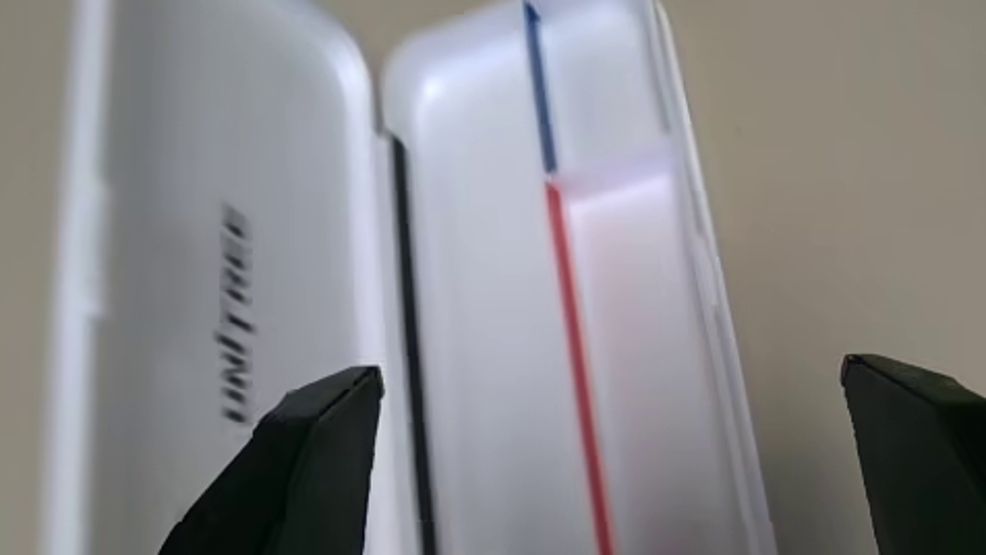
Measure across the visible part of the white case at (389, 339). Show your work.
Physical size ≈ 14.6 cm
Opposite edges: (55, 322), (735, 357)
Size in the image = √((735 - 55)² + (357 - 322)²) = 681 px
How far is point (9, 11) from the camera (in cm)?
35.0
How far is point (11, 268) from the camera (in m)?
0.307
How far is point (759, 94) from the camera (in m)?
0.220
